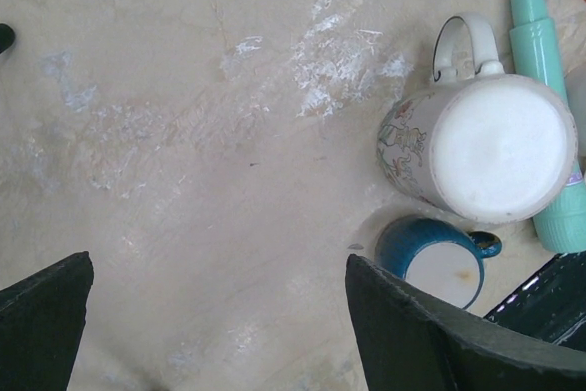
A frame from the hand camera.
Looking across the image horizontally, which side of the gripper fingers is the teal tube on?
right

Measured against the teal tube, does the blue cup sit left or right in the frame?
left

Assess: does a 27 centimeters forward motion of the gripper take the fingertips past the teal tube? (Y/N)
Y

Would 6.5 centimeters of travel straight ahead put the fingertips further forward than the blue cup? (Y/N)
N

